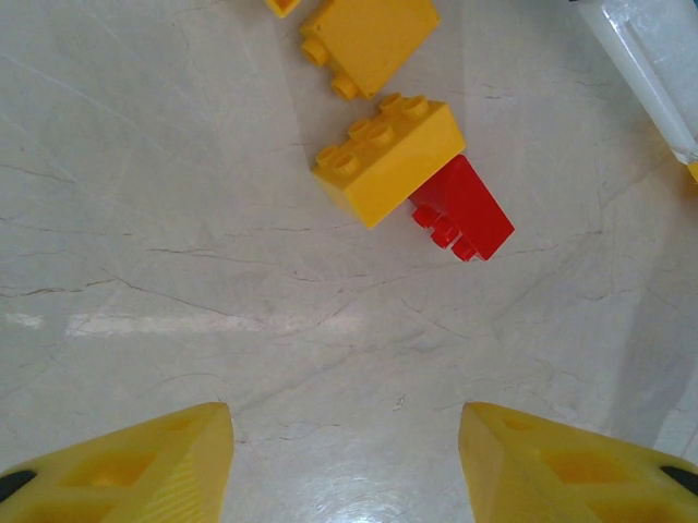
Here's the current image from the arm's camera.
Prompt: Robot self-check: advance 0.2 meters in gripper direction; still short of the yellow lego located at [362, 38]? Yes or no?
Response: no

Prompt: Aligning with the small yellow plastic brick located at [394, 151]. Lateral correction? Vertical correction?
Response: right: 0.017 meters; up: 0.042 meters

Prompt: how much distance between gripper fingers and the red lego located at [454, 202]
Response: 0.101 meters

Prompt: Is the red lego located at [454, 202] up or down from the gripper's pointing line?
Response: up

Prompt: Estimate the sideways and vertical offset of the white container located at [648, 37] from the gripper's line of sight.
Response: right: 0.118 meters; up: 0.079 meters

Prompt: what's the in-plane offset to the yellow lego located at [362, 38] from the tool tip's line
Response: right: 0.006 meters; up: 0.077 meters

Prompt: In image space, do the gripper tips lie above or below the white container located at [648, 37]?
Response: below

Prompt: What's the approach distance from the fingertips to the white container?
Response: 0.117 meters

